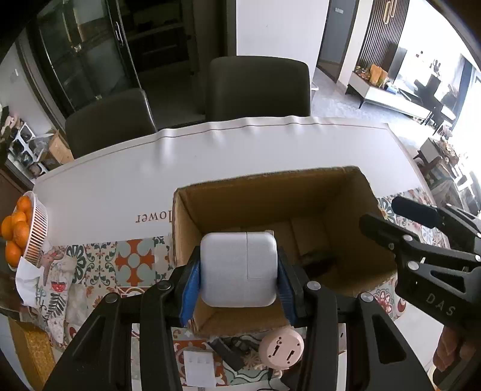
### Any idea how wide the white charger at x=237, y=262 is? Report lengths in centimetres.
About 4.2 cm, judging by the image.

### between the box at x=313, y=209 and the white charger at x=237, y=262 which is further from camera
The box is deeper.

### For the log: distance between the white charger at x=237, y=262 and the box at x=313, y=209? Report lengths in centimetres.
24.2 cm or so.

